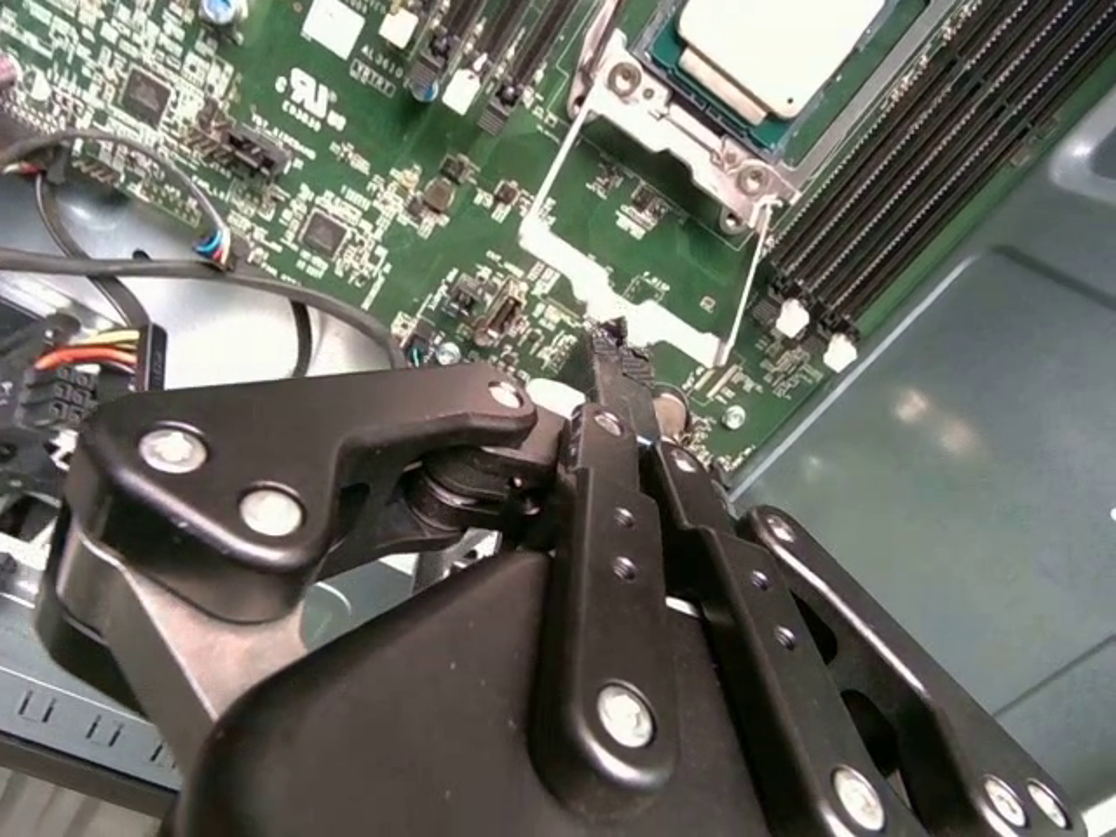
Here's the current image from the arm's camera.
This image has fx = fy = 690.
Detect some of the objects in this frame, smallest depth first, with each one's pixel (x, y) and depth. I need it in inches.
- black memory slot: [443, 47], 6.8 in
- black memory slot: [490, 124], 7.0 in
- metal processor bracket: [619, 91], 7.3 in
- black memory slot: [879, 142], 7.7 in
- black cable: [129, 309], 7.9 in
- green circuit board: [387, 197], 8.1 in
- black memory slot: [893, 264], 8.3 in
- black memory slot: [816, 265], 8.3 in
- black memory slot: [834, 269], 8.4 in
- black cable: [304, 332], 9.0 in

